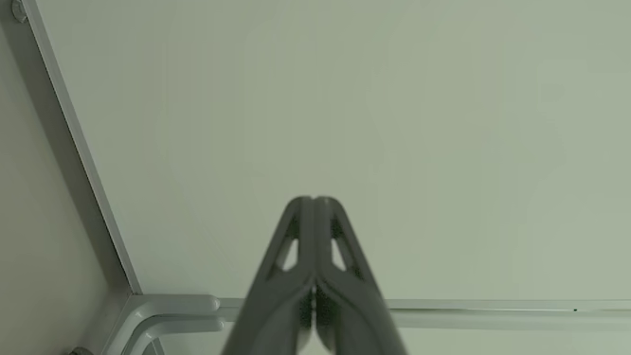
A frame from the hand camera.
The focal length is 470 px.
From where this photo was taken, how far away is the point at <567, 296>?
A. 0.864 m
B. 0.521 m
A.
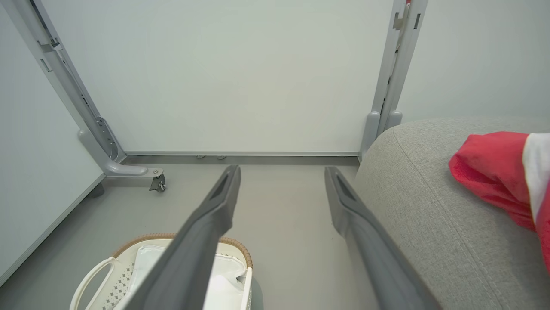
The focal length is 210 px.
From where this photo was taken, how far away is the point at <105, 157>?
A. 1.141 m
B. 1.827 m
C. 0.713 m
C.
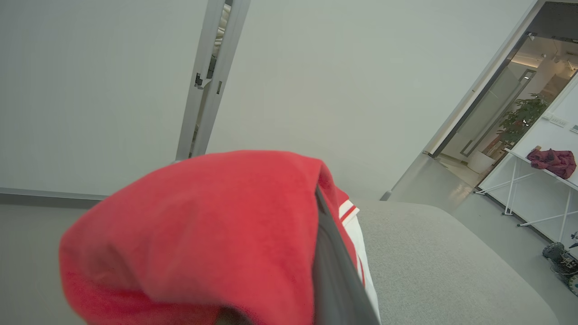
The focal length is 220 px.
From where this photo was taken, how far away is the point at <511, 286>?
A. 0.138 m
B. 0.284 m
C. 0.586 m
C.
